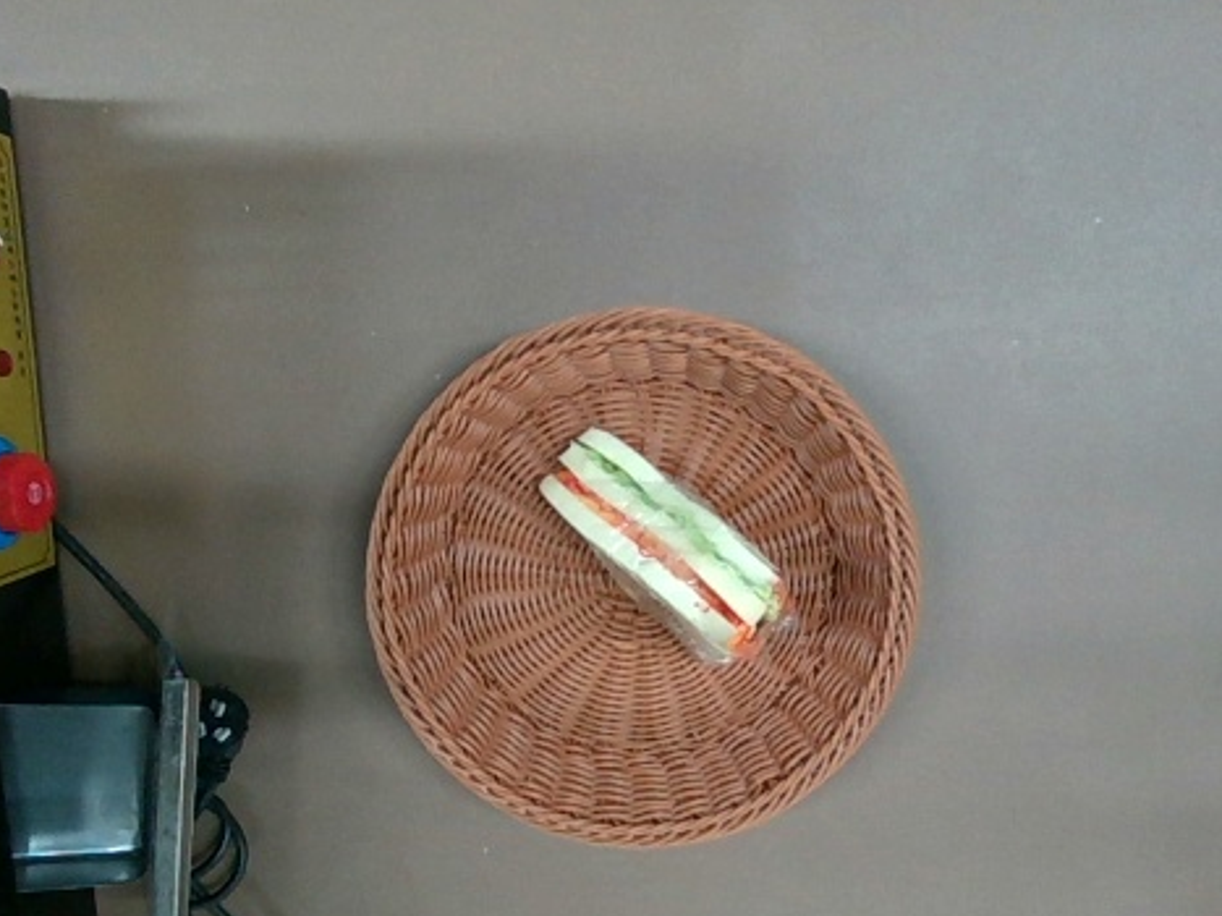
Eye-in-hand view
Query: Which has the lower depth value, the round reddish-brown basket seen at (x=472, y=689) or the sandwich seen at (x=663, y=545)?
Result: sandwich
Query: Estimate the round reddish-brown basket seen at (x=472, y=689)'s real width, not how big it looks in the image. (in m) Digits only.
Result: 0.291
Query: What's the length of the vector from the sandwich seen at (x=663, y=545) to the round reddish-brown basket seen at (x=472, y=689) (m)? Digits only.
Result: 0.160
